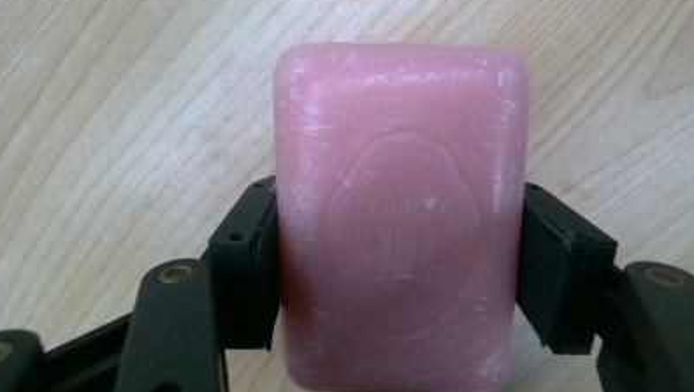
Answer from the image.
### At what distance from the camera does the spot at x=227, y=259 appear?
around 7.1 centimeters

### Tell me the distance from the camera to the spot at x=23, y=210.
around 12.3 centimeters

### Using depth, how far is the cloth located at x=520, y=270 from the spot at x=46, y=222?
not in the image

